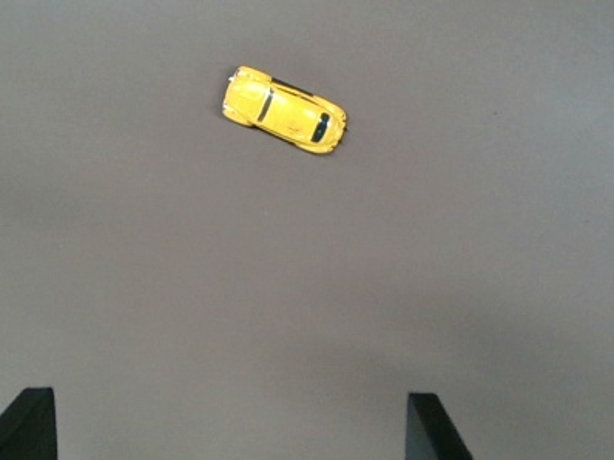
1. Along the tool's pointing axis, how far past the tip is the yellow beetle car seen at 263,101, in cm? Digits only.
35
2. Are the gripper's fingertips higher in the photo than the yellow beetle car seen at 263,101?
no
